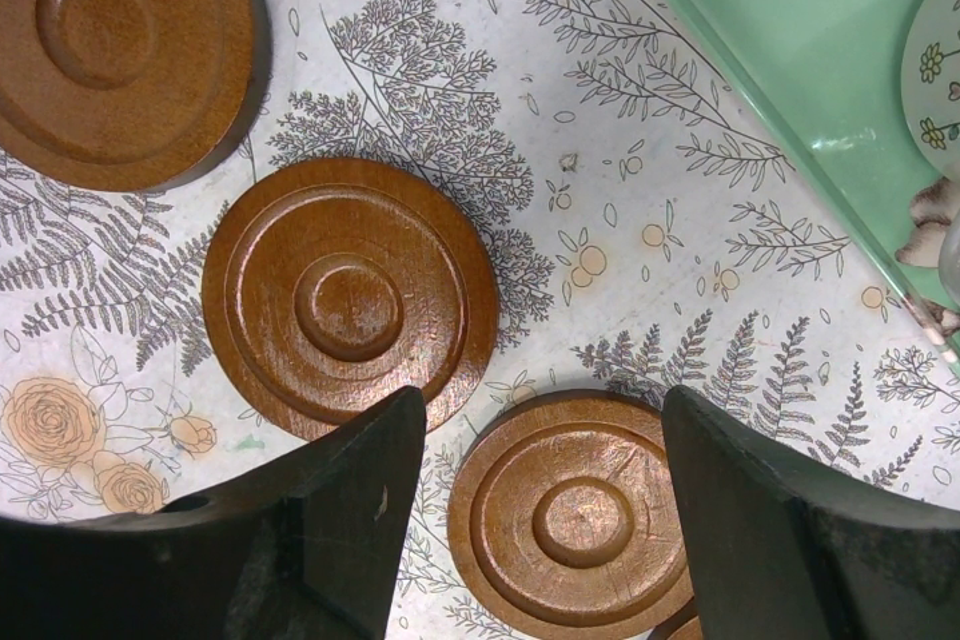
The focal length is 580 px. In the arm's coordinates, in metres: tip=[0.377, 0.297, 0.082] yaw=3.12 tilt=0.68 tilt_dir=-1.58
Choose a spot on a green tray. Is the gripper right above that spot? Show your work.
Green tray: pixel (788, 79)
Spot straight below the gripper: (547, 335)
Gap right in the image ≈ 0.085 m
Gap up in the image ≈ 0.092 m
Image right, in the arm's axes = (cos(yaw), sin(yaw)) = (cos(3.12), sin(3.12)) = (-1.000, 0.022)
Image up, in the arm's axes = (-sin(yaw), cos(yaw)) = (-0.022, -1.000)
Move = gap right · image right + gap up · image up = 0.085 · (-1.000, 0.022) + 0.092 · (-0.022, -1.000) = (-0.087, -0.090) m
Goal = tip + move = (0.377, 0.297) + (-0.087, -0.090) = (0.290, 0.207) m
Distance to move = √((-0.087)² + (-0.090)²) = 0.125 m
Lined up (within 0.02 m)? 0.125 ≥ 0.02, so no
